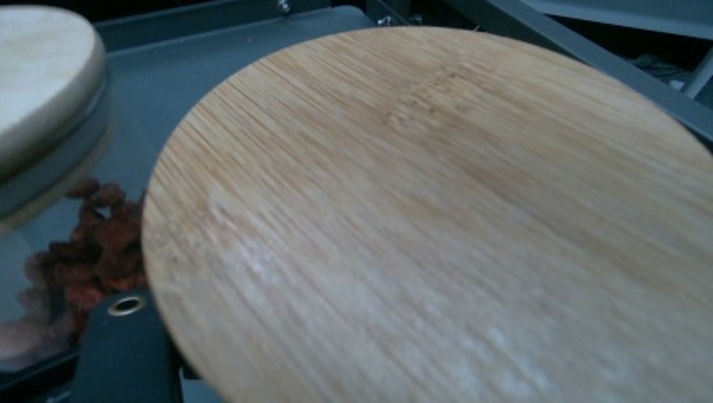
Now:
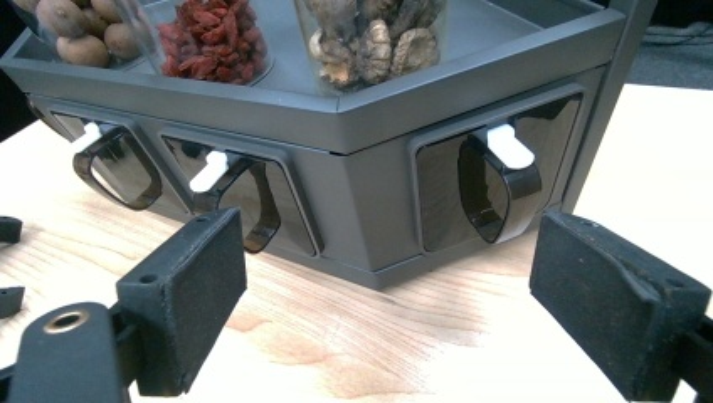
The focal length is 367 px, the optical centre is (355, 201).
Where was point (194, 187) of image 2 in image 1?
out of view
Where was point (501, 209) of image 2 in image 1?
out of view
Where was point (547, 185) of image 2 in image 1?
out of view
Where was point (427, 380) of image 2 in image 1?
out of view
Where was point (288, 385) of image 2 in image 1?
out of view
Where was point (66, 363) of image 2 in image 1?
on the gripper
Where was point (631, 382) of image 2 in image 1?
on the gripper
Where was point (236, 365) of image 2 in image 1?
out of view
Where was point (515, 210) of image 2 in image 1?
out of view
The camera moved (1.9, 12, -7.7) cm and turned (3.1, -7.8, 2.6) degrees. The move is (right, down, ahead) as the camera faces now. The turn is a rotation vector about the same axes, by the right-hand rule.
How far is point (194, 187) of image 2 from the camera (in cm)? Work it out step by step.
In image 1: out of view, so can't triangulate
Depth by eye: about 17.4 cm
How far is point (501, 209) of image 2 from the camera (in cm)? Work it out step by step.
In image 1: out of view, so can't triangulate
Depth by eye: about 18.2 cm
